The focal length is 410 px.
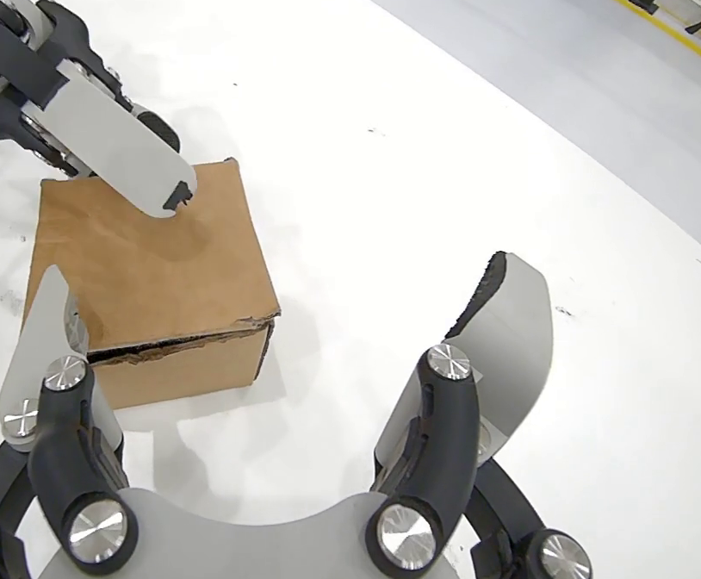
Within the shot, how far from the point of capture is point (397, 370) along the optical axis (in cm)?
24.6

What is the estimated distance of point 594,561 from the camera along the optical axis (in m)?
0.23

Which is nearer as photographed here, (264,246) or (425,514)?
(425,514)

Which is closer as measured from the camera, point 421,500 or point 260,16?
point 421,500

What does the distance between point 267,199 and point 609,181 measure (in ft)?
0.92

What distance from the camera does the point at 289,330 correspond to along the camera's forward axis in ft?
0.78

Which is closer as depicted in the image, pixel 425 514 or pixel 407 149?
pixel 425 514

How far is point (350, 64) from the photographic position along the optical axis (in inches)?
13.77

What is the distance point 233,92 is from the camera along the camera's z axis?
0.30 meters

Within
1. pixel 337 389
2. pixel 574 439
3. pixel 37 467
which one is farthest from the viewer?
pixel 574 439

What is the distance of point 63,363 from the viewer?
82mm

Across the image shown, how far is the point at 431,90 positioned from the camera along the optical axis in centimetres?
35.9

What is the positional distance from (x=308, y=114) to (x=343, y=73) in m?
0.06

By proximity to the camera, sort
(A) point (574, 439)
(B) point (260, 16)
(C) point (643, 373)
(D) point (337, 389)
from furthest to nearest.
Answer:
(B) point (260, 16) > (C) point (643, 373) > (A) point (574, 439) > (D) point (337, 389)

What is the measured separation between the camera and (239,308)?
15.3 centimetres

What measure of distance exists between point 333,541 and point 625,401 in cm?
27.0

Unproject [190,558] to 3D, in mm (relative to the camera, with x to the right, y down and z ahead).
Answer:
(-22, 37, 58)

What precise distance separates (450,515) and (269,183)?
0.794 ft

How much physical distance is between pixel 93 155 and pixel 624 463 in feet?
1.00

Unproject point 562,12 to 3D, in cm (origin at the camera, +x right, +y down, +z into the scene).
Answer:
(89.3, -116.0, 180.7)

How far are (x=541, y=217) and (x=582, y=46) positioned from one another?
1.84m

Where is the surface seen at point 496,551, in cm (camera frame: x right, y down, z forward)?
(2.6, 4.8, 8.7)

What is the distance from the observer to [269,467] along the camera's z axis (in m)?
0.21
